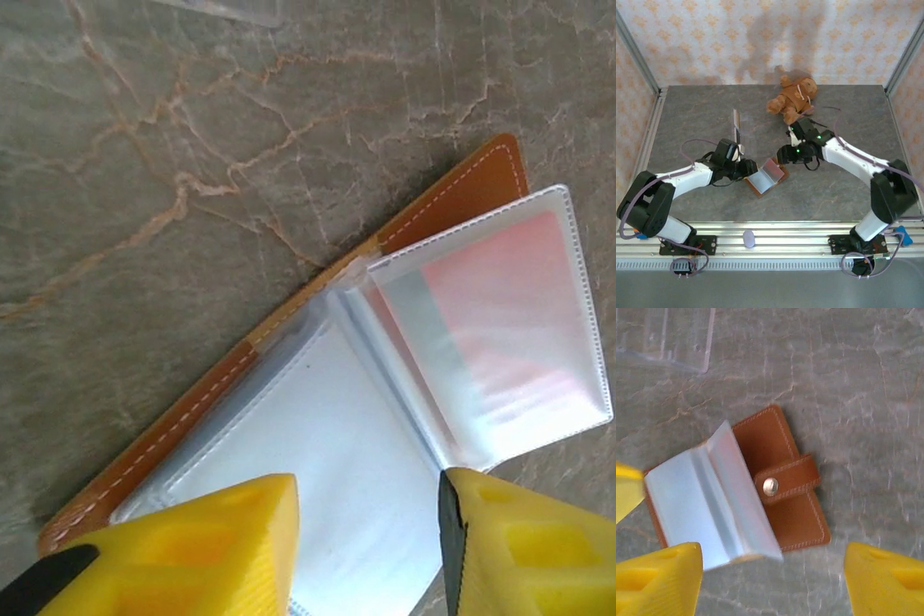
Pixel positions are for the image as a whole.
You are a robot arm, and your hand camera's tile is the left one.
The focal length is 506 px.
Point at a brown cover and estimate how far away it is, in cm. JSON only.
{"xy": [451, 206], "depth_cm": 14.6}
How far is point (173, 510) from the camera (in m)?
0.07
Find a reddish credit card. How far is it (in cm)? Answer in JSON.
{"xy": [510, 296], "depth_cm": 14.0}
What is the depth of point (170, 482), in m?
0.10
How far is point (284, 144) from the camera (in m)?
0.12
